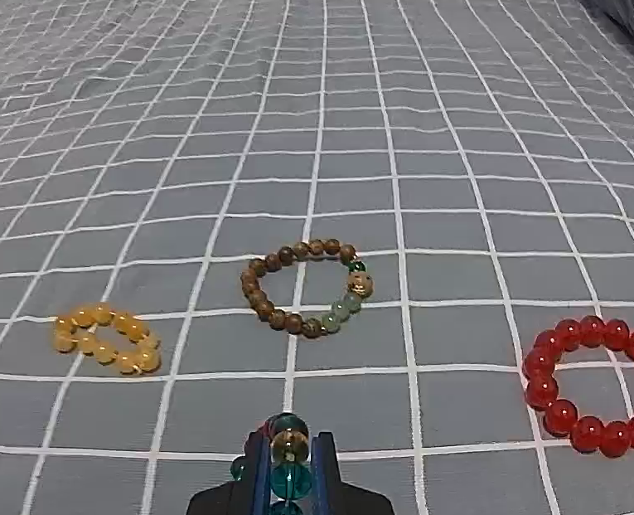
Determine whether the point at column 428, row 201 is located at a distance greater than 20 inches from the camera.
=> Nope.
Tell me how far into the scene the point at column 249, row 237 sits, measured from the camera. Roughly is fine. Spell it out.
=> Eleven inches.
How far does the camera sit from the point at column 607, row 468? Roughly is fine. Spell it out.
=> Six inches.
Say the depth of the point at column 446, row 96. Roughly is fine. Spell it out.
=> Sixteen inches.
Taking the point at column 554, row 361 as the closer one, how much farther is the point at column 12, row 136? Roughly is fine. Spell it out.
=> Eight inches.
